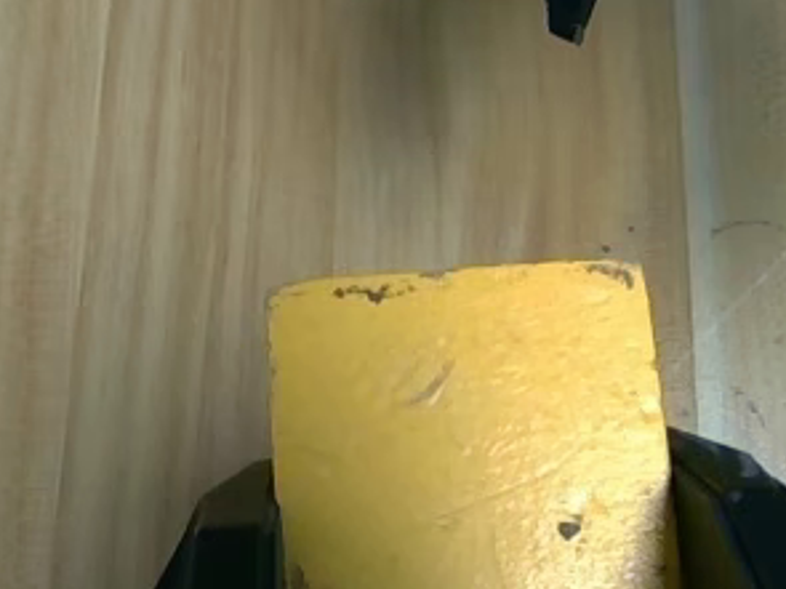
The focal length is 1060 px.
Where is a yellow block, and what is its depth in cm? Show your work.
Position in the image: (470, 441)
Opposite edges: (274, 466), (665, 440)
Size in the image = √((665 − 274)² + (466 − 440)²) = 392 px
Actual size ≈ 4.1 cm
Distance from the camera = focal length × actual size / size in the image = 1060 × 4.1 / 392 = 11.1 cm
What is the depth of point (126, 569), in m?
0.227
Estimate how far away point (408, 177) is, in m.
0.247
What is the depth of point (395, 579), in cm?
10.8
